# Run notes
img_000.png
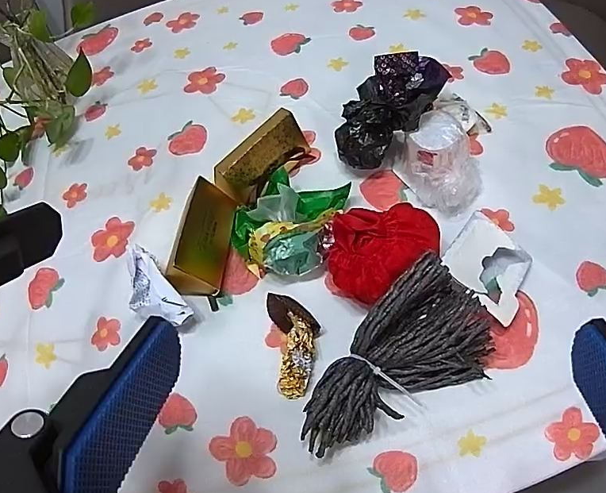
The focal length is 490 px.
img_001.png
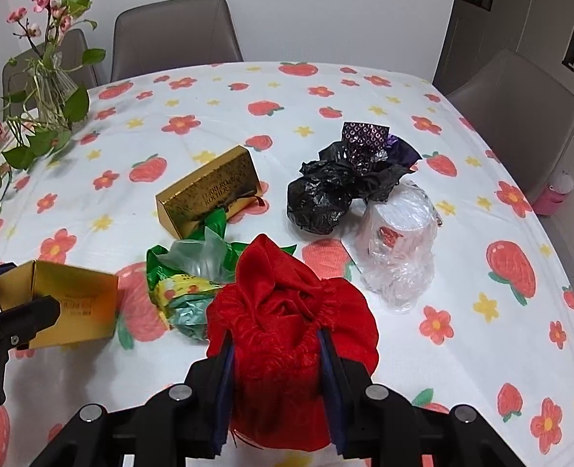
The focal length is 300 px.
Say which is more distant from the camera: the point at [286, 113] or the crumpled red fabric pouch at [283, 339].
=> The point at [286, 113]
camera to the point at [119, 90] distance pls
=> About 49.1 centimeters
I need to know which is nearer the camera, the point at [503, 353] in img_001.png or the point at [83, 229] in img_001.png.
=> The point at [503, 353] in img_001.png
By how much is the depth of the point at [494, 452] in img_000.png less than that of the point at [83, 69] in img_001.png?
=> 40.1 centimeters
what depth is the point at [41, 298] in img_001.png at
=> About 11.6 centimeters
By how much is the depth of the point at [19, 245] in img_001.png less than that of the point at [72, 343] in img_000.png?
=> 17.9 centimeters
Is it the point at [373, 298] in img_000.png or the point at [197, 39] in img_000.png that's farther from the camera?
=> The point at [197, 39] in img_000.png
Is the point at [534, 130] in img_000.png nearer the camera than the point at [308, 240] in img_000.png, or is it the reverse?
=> The point at [308, 240] in img_000.png
